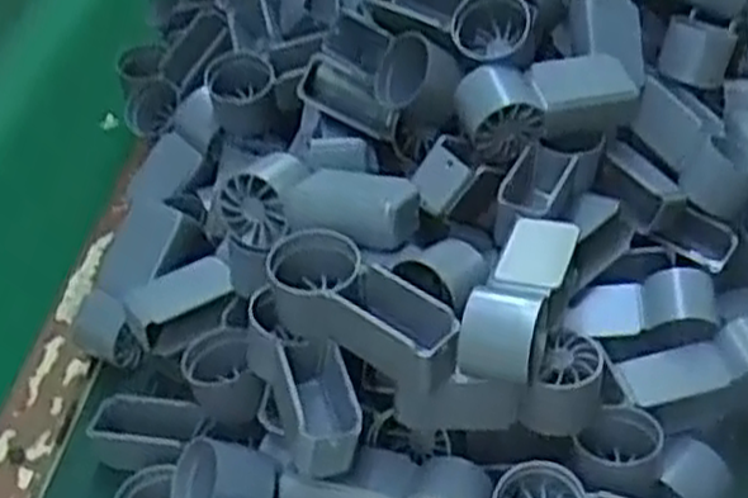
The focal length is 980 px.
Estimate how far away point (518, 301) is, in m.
0.417
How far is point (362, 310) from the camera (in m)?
0.413
